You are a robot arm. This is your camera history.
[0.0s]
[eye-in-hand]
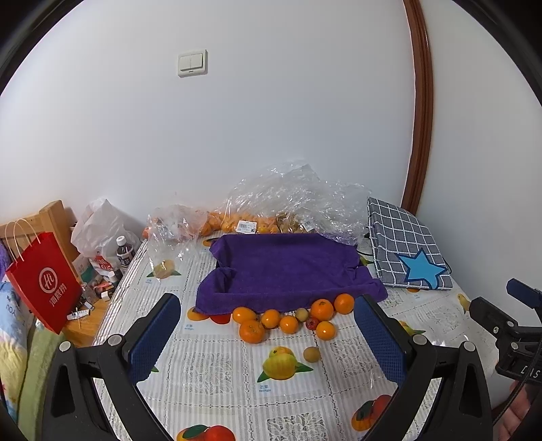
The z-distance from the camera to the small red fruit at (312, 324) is 339 millimeters.
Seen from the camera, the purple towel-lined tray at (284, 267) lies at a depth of 481 millimeters.
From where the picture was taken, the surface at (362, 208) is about 526 millimeters away.
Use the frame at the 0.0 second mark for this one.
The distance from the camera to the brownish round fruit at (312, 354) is 288 millimeters.
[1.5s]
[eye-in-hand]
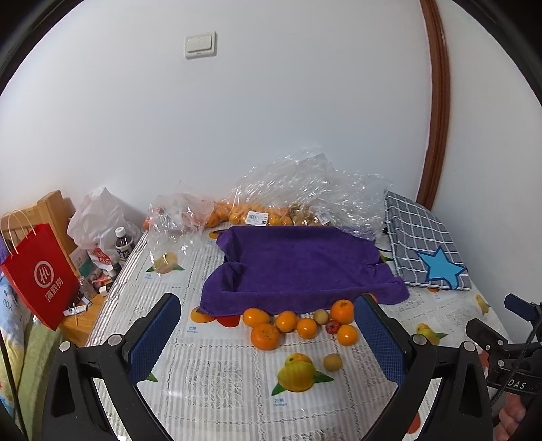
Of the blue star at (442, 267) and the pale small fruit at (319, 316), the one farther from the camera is the blue star.
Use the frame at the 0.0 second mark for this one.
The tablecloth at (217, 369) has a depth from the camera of 266 millimeters.
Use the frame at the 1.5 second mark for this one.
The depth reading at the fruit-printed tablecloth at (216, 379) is 226 millimeters.
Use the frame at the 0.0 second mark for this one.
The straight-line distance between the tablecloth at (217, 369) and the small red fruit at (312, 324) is 179 millimeters.
